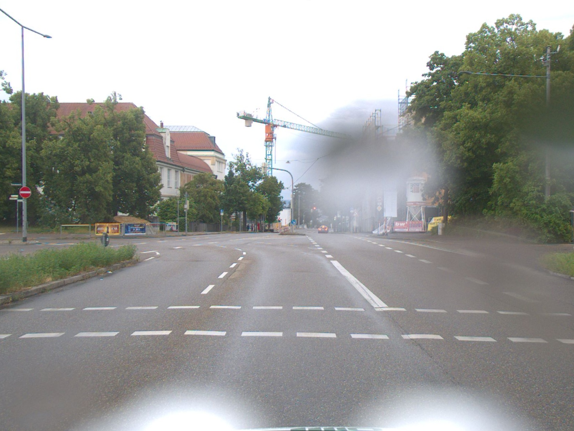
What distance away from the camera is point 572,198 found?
40214 mm

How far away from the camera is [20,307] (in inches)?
425

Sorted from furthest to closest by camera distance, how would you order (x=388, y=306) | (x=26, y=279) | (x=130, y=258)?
1. (x=130, y=258)
2. (x=26, y=279)
3. (x=388, y=306)

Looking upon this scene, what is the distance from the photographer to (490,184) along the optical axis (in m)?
40.0

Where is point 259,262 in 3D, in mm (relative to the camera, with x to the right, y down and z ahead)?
(-906, 1489, 19167)

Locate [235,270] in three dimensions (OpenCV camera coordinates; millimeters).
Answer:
(-1458, 1473, 16405)

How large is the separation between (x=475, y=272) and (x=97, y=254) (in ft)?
35.5

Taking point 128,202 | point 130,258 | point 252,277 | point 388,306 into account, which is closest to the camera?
point 388,306

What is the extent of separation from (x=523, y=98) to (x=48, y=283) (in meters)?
31.4

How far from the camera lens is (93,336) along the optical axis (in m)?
7.46

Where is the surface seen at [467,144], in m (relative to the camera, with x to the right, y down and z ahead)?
(11.78, -4.39, 37.42)

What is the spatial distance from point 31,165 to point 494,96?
40148mm

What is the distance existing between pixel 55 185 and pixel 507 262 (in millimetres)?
48336

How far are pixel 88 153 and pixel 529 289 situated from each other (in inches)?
1789

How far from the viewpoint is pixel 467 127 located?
3705cm

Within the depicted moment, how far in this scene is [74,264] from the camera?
14.7m

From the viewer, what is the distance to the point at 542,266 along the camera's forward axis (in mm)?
18202

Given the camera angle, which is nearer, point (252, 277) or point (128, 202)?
point (252, 277)

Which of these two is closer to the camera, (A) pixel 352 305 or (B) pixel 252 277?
(A) pixel 352 305

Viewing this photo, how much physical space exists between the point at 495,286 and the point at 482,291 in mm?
1213

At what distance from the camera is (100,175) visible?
165ft

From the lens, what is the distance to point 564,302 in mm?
10944

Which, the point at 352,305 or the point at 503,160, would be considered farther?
the point at 503,160
